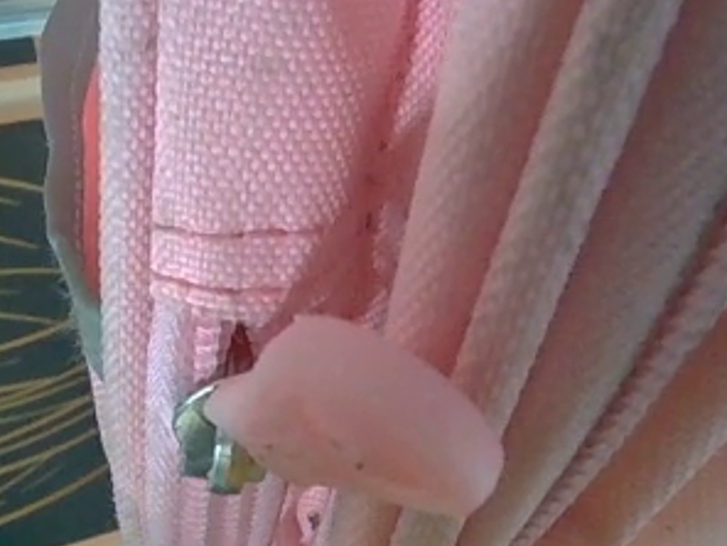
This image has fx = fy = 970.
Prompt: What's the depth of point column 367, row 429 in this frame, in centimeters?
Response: 7.9 centimeters.

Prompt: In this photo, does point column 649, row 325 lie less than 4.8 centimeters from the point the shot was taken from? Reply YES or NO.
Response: NO.

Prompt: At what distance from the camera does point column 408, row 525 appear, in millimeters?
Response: 82 millimeters.

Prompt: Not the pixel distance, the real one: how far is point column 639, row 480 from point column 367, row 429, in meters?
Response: 0.037 meters.

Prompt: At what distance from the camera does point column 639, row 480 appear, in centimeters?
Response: 10.0 centimeters.

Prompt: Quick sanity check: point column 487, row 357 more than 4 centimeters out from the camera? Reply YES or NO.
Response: YES.

